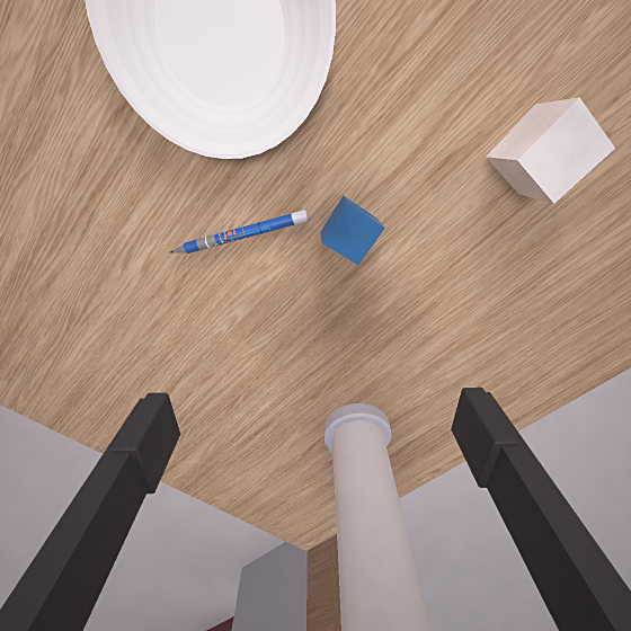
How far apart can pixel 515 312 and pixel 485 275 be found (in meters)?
0.064

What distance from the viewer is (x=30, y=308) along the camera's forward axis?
35.0cm

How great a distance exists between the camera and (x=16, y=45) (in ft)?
0.796

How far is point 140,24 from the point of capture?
23.1 centimetres

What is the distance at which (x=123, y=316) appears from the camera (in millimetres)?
356

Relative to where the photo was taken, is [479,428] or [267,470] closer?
[479,428]

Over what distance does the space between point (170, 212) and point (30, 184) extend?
12.3 cm

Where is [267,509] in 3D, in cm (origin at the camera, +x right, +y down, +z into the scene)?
(-8.0, 32.5, 53.6)

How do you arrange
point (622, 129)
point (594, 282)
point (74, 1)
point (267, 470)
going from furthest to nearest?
point (267, 470) > point (594, 282) > point (622, 129) > point (74, 1)

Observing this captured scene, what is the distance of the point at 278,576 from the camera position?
69.72 inches

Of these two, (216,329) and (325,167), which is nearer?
(325,167)

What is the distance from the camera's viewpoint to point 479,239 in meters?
0.318

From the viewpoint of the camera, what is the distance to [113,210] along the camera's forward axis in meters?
0.301

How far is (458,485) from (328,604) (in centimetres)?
90.2

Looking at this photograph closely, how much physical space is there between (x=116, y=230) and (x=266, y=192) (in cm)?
15.2

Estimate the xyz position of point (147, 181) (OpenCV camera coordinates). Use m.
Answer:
(-0.152, -0.121, 0.289)

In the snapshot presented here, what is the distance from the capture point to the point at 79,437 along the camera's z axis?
44.9 centimetres
